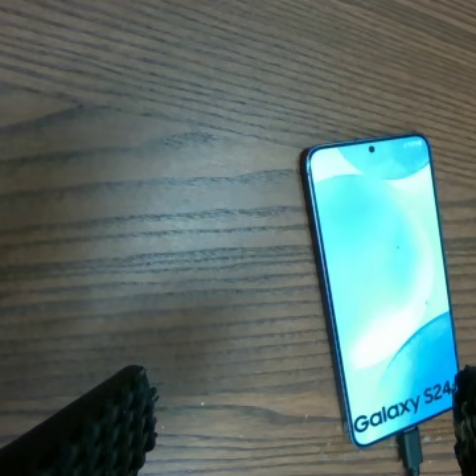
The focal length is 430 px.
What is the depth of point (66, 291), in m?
0.18
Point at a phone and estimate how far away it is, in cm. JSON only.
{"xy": [368, 177], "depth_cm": 22.1}
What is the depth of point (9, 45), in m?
0.17
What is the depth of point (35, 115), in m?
0.17
